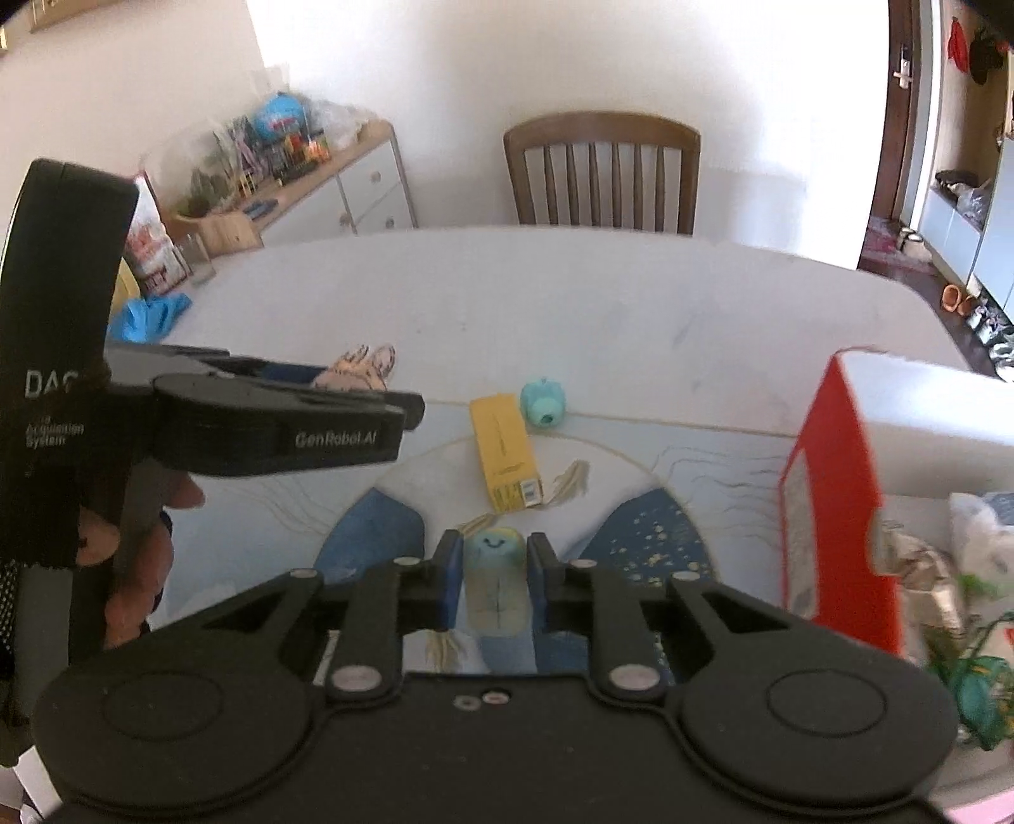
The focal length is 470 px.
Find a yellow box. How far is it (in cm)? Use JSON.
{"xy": [506, 450], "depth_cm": 28.1}
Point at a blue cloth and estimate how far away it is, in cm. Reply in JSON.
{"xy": [149, 314], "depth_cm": 53.4}
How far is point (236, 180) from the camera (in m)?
0.859
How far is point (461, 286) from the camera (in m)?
0.475
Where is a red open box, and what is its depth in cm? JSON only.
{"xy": [837, 501], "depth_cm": 17.5}
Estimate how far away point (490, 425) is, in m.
0.297
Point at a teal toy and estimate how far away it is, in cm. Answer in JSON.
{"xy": [544, 400], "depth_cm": 32.2}
